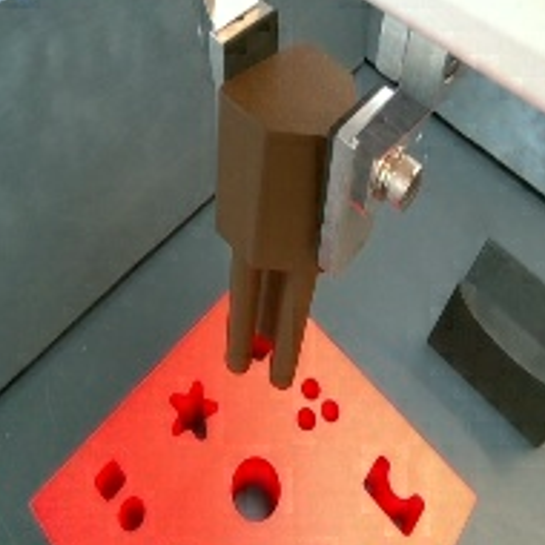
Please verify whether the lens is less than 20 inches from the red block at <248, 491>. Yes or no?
Yes
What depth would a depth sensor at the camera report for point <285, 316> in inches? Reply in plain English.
Roughly 6.8 inches from the viewpoint.
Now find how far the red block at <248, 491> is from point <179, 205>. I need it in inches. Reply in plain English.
Around 9.3 inches.
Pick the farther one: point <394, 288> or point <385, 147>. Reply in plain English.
I think point <394, 288>.
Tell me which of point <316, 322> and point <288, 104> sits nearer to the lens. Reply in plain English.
That would be point <288, 104>.
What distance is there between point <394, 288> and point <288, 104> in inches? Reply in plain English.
It's about 14.4 inches.
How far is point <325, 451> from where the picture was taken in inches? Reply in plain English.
It's roughly 13.3 inches from the lens.
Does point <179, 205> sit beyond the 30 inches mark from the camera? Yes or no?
No
